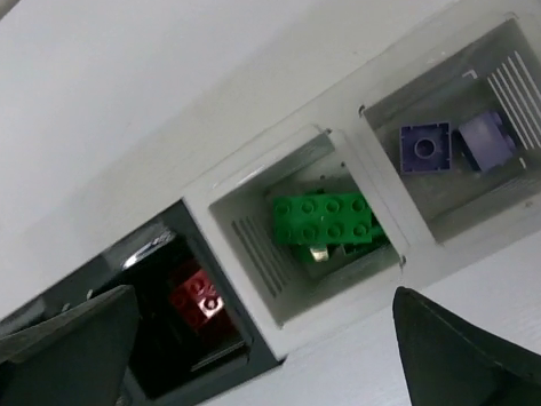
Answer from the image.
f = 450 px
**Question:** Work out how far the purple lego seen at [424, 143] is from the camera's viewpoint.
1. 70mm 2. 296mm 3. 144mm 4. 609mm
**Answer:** 2

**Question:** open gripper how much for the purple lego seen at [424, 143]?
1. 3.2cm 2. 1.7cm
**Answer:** 1

